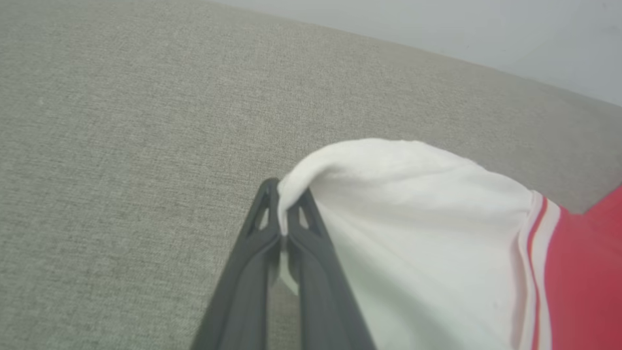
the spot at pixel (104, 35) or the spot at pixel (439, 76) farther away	The spot at pixel (439, 76).
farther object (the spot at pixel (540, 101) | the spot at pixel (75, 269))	The spot at pixel (540, 101).
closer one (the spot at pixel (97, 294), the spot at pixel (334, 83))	The spot at pixel (97, 294).
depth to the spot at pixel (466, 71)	385 millimetres.
